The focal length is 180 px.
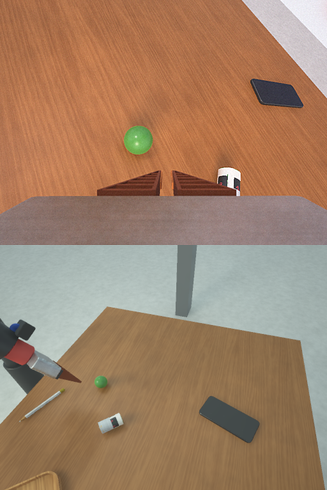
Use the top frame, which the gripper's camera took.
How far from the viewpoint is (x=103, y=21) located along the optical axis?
363 mm

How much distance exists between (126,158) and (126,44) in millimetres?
231

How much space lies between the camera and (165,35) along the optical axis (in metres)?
0.41

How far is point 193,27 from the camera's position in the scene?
472mm

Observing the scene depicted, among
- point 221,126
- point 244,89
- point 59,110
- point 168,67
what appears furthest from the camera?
point 244,89

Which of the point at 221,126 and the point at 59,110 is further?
the point at 221,126

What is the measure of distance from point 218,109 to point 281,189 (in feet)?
0.60

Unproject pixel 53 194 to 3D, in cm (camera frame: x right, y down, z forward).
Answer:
(-12.4, 8.1, 20.4)

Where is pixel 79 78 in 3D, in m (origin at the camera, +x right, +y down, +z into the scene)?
(-0.134, -0.070, 0.283)

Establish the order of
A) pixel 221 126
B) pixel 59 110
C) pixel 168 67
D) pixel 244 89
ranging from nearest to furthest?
pixel 59 110, pixel 221 126, pixel 168 67, pixel 244 89

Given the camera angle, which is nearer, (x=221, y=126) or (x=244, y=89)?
(x=221, y=126)

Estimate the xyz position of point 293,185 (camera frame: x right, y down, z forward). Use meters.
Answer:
(0.245, 0.119, 0.333)

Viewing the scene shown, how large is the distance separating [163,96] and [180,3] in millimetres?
354

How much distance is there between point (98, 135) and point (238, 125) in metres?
0.27

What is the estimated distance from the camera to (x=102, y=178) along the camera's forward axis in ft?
0.75

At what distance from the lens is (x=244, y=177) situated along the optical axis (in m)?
0.30

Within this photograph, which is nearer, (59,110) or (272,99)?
(59,110)

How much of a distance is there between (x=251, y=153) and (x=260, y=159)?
2.1 centimetres

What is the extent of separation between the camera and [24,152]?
21.3 centimetres

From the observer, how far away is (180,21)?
46.3cm

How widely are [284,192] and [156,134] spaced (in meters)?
0.26

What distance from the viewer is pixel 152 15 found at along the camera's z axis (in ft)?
1.42

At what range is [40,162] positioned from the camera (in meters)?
0.21
